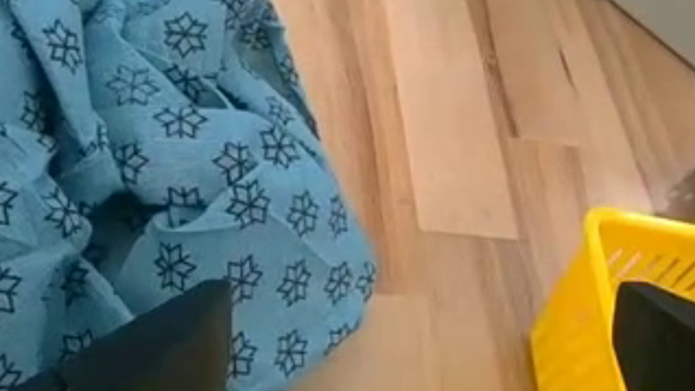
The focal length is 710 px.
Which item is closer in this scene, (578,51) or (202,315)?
(202,315)

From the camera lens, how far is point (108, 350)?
7.8cm

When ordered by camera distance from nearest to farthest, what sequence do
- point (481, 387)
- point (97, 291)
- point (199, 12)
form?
point (97, 291)
point (199, 12)
point (481, 387)

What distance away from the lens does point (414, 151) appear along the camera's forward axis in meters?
0.270

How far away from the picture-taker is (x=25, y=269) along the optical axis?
0.376ft

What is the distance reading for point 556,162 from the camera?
0.292 m

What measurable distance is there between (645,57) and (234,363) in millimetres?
299

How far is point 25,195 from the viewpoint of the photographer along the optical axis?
116 mm

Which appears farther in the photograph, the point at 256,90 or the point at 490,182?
the point at 490,182

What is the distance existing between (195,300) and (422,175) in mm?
177

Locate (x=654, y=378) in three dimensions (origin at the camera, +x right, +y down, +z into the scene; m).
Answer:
(0.042, 0.025, 0.095)

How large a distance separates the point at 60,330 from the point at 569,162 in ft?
0.739

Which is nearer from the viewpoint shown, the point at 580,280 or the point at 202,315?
the point at 202,315

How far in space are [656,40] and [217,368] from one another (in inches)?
13.54

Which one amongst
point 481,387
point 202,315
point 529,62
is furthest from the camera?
point 529,62

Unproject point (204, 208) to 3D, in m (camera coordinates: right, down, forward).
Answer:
(-0.027, 0.002, 0.133)

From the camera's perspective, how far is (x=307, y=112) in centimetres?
22.2

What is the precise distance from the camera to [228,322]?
104mm

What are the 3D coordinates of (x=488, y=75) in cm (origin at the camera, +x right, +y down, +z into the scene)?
(6.2, -5.3, 30.9)

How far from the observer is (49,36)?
124 mm

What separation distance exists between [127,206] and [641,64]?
0.297m

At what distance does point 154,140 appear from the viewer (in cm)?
13.5

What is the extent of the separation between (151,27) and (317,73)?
12.6cm
